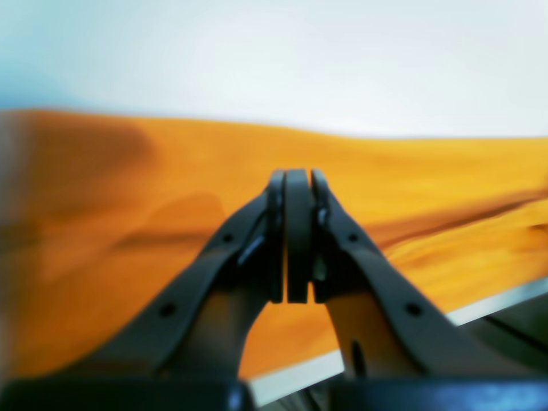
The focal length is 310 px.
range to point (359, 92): 202 millimeters
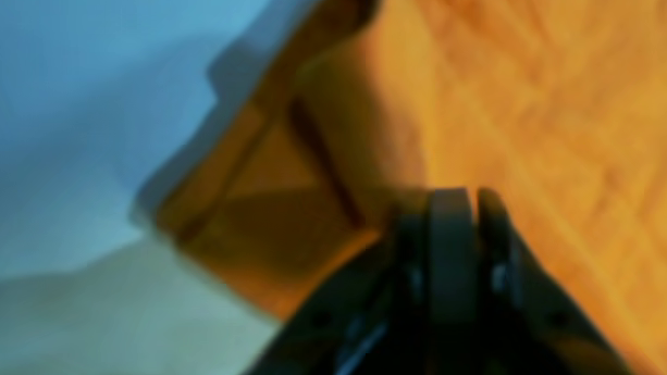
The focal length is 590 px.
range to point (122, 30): 131 millimeters
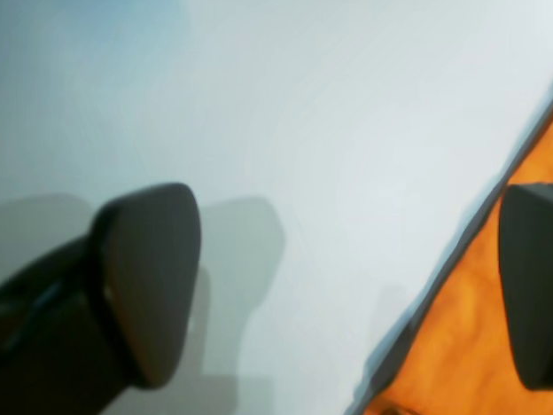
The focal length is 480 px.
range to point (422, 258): 211 millimeters
